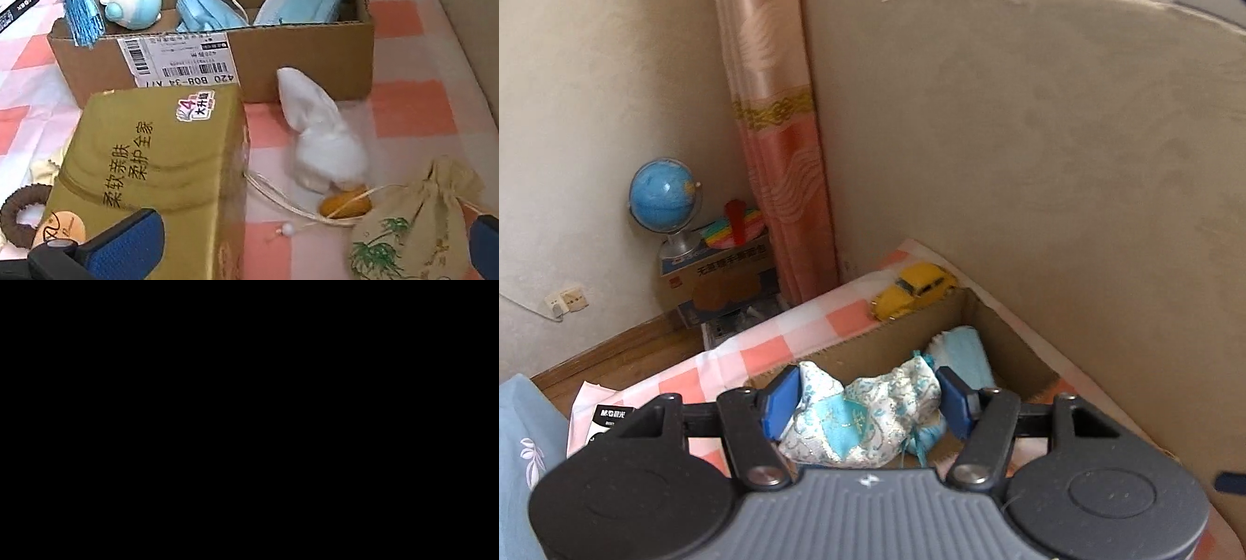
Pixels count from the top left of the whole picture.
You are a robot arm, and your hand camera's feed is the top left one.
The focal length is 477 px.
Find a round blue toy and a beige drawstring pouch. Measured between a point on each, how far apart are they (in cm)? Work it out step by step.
Round blue toy: pixel (134, 1), depth ≈ 37.0 cm
Beige drawstring pouch: pixel (417, 243), depth ≈ 22.7 cm
Gap across the image ≈ 25.6 cm
Depth gap = 37.0 − 22.7 = 14.3 cm
Straight-line distance = √(gap across the image² + depth gap²) = √(25.6² + 14.3²) = 29.3 cm
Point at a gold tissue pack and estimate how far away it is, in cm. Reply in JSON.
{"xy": [157, 167], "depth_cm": 22.0}
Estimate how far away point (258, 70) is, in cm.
31.0
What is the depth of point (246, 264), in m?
0.24
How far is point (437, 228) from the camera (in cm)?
22.9
